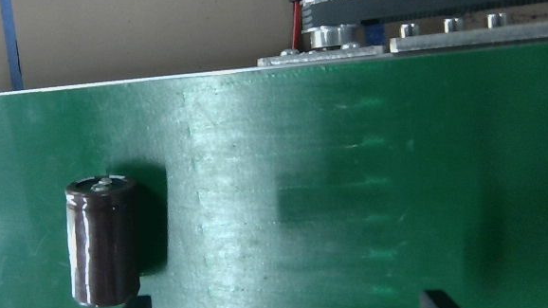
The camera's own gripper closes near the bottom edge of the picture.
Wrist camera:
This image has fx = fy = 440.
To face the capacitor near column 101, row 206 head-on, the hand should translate 0.076 m to the left and 0.028 m up.
